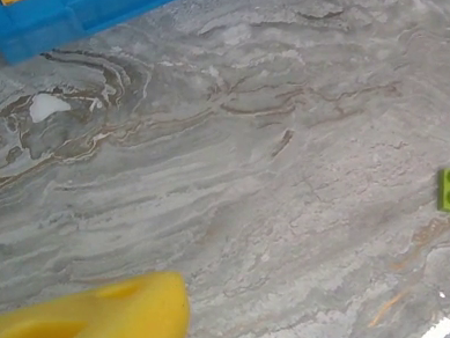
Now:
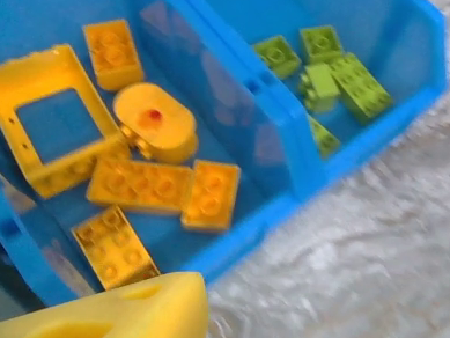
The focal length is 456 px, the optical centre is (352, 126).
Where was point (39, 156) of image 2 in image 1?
out of view
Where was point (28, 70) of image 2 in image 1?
out of view
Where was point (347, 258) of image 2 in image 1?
[261, 40]
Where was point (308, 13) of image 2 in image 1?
out of view
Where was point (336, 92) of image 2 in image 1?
out of view
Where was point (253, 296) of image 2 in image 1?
[158, 57]
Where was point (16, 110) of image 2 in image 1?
out of view
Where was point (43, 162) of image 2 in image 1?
out of view
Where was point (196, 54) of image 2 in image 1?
out of view
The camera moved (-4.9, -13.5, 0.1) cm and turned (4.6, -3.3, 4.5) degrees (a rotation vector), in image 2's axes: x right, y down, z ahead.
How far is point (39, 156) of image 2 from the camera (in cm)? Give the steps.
Match in image 1: out of view, so can't triangulate
Depth ≈ 33.0 cm
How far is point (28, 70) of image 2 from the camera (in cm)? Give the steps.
Match in image 1: out of view, so can't triangulate
Depth ≈ 33.6 cm
